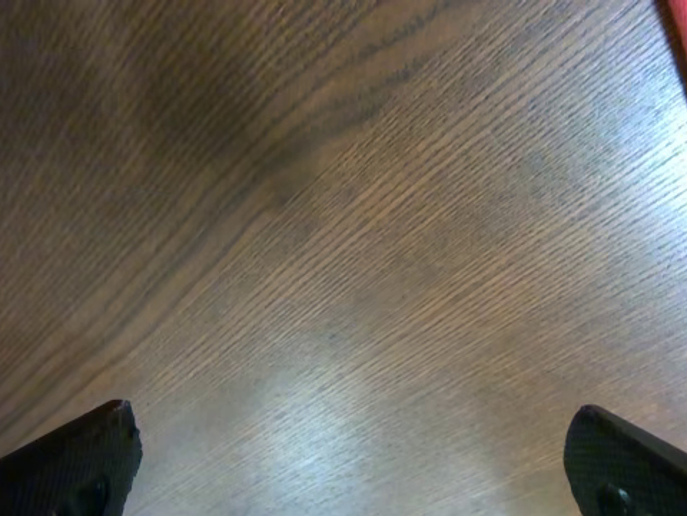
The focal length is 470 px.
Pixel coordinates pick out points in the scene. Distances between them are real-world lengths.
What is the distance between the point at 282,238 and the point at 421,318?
0.064 m

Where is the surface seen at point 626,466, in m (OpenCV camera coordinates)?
(0.047, 0.034, 0.075)

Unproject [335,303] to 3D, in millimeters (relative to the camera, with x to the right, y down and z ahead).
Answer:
(-3, 18, 185)

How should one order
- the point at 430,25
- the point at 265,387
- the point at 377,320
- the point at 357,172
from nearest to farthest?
1. the point at 430,25
2. the point at 357,172
3. the point at 377,320
4. the point at 265,387

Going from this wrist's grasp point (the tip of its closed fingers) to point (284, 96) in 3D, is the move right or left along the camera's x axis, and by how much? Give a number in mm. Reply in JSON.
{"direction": "left", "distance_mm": 20}

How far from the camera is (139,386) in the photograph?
0.220 m

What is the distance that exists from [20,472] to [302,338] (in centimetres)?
13.5

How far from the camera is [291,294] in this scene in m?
0.185

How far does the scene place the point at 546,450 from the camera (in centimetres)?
22.0

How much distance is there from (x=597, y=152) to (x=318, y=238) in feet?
0.320

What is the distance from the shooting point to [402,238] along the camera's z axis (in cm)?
16.8

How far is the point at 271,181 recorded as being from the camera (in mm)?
161

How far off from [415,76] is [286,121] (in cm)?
4.3

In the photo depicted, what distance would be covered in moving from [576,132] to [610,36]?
2.8 cm

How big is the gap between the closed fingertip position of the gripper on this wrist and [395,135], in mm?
93

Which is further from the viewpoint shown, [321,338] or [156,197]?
[321,338]

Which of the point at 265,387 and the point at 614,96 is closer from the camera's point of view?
the point at 614,96

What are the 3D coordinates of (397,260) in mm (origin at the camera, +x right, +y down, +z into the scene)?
(20, 1, 173)

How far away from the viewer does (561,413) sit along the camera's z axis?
20.6cm

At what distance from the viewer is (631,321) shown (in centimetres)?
17.8

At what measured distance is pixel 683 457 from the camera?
0.069 meters

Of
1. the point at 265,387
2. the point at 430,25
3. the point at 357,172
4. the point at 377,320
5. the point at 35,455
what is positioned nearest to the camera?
the point at 35,455

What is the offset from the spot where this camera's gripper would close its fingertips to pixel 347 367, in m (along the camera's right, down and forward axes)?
(0.000, 0.013, 0.108)

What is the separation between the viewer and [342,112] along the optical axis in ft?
0.482

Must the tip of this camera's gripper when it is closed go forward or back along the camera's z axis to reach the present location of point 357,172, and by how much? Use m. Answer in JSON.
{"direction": "forward", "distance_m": 0.062}

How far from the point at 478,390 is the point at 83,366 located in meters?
0.181

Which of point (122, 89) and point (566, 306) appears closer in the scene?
point (122, 89)
